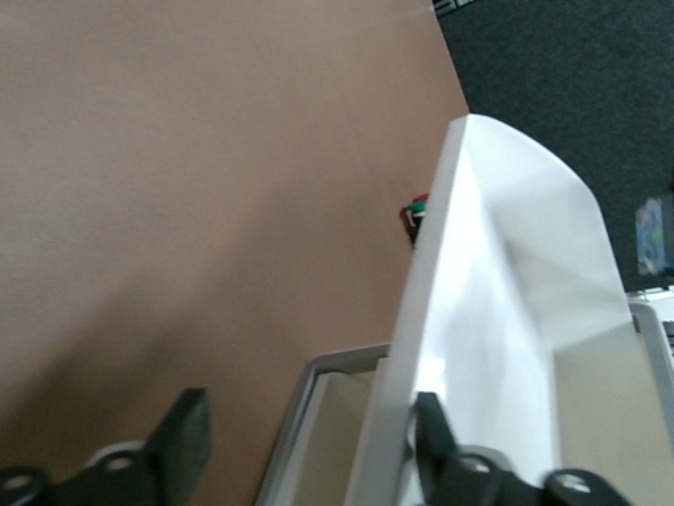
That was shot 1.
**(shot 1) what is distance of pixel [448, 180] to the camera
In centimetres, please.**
25 cm

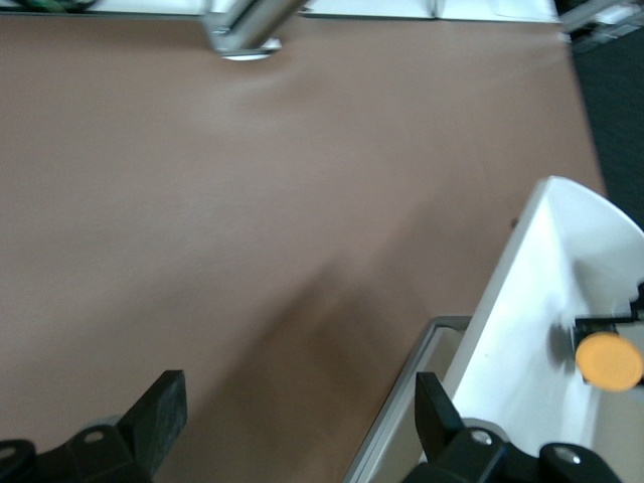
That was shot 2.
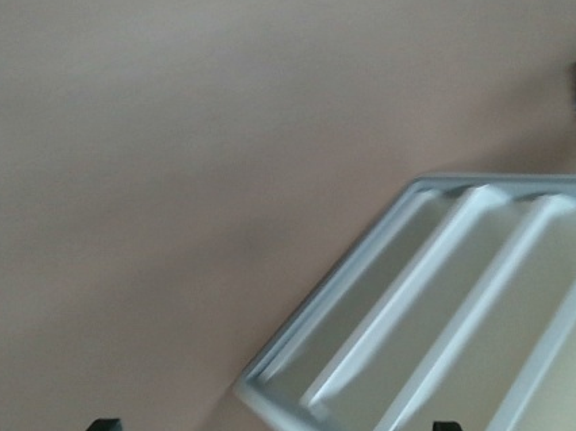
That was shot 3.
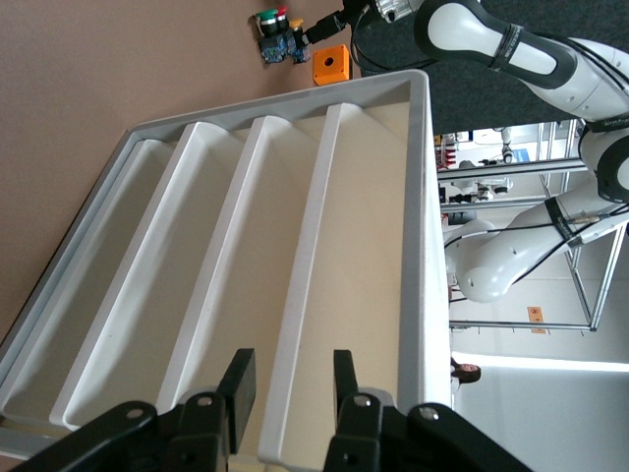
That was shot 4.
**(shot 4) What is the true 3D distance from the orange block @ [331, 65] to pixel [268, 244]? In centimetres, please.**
71 cm

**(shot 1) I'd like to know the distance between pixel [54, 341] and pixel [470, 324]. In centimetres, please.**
23 cm

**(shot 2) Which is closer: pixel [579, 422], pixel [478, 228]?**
Pixel [579, 422]

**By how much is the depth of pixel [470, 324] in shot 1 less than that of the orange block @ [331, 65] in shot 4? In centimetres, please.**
59 cm

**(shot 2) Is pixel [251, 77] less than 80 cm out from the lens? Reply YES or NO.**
YES

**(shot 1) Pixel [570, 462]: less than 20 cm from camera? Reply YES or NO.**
NO

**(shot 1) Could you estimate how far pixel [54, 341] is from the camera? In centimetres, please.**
29 cm

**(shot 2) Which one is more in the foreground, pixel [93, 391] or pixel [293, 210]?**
Pixel [93, 391]

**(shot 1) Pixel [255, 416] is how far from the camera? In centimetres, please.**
41 cm

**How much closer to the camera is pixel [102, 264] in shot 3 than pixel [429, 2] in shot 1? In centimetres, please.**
92 cm

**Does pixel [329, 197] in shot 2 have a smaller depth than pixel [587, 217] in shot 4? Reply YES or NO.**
YES

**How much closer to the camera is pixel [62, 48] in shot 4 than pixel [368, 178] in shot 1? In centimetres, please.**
38 cm

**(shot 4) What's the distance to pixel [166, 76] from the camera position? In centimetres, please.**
43 cm

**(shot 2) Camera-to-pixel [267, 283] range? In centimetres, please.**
40 cm

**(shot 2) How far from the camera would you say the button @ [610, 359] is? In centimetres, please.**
31 cm

